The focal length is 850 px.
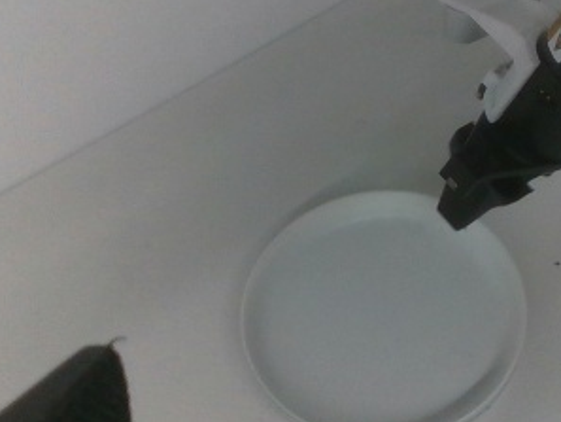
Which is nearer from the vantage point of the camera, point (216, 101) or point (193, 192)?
point (193, 192)

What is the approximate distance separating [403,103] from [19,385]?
357mm

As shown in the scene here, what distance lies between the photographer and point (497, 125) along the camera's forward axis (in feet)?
1.552

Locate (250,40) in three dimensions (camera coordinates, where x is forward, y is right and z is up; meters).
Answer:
(0.765, -0.027, 0.152)

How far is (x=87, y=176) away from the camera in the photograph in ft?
2.324

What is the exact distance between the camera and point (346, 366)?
0.562m

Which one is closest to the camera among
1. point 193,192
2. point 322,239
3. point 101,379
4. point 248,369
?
point 101,379

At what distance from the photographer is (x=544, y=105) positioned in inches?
17.14

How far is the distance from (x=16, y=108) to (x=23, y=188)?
73 mm

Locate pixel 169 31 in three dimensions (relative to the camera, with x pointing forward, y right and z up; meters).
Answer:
(0.706, -0.090, 0.146)

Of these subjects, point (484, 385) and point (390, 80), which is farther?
point (390, 80)

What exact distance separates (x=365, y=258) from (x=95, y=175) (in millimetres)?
239

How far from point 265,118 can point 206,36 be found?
0.088 meters

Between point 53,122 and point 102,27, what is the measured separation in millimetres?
87

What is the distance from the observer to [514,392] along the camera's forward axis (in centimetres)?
53.1

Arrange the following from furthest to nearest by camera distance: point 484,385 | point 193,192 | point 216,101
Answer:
point 216,101, point 193,192, point 484,385

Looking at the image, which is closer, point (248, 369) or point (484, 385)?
point (484, 385)

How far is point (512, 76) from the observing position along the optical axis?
1.489ft

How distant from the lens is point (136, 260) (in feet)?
2.128

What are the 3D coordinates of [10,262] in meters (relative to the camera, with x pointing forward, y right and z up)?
(0.667, -0.200, -0.038)

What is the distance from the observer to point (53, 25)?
2.100 ft

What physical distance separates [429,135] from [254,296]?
0.641ft

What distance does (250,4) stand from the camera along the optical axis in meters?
0.739
